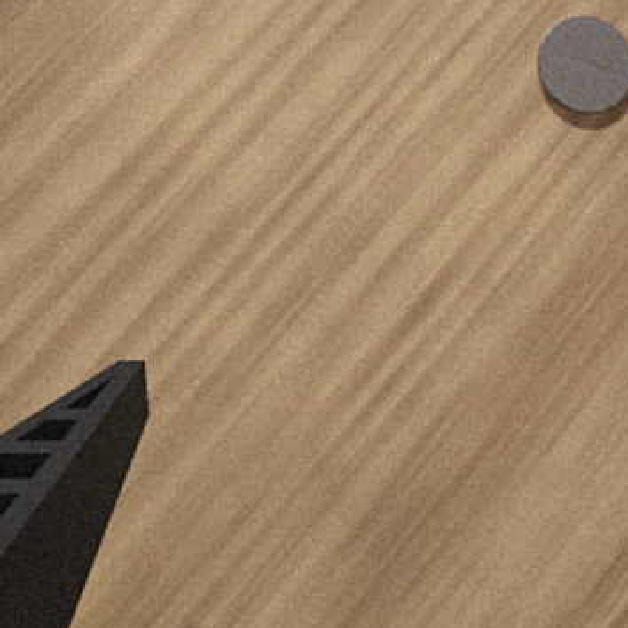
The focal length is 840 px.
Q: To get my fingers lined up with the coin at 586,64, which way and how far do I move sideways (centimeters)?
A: That's 4.5 centimeters to the right.
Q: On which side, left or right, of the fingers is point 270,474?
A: Looks like left.
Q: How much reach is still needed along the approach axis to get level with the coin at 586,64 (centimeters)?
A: 5.9 centimeters along the approach axis.
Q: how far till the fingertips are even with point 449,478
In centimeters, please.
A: 1.9 centimeters in the pointing direction.
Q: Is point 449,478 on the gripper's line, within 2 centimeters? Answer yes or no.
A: No
